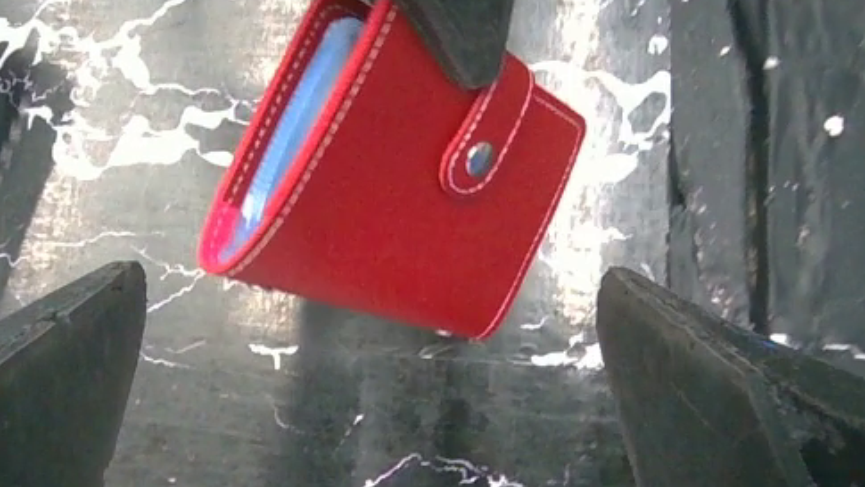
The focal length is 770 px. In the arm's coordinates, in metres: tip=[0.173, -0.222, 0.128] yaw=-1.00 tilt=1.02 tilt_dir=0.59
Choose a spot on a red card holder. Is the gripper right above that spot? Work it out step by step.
Red card holder: at (411, 206)
Where the gripper would land: (374, 287)
Gap right in the picture ≈ 0.009 m
Gap up in the picture ≈ 0.020 m
Picture right, in the arm's axes = (cos(yaw), sin(yaw)) = (cos(-1.00), sin(-1.00)) = (0.540, -0.841)
Picture up, in the arm's axes = (-sin(yaw), cos(yaw)) = (0.841, 0.540)
Move = gap right * picture right + gap up * picture up = 0.009 * (0.540, -0.841) + 0.020 * (0.841, 0.540) = (0.022, 0.003) m
Target = tip + move = (0.173, -0.222) + (0.022, 0.003) = (0.195, -0.219) m
Length of the move = sqrt(0.022^2 + 0.003^2) = 0.022 m
Lined up (within 0.02 m)? 0.022 >= 0.02, so no
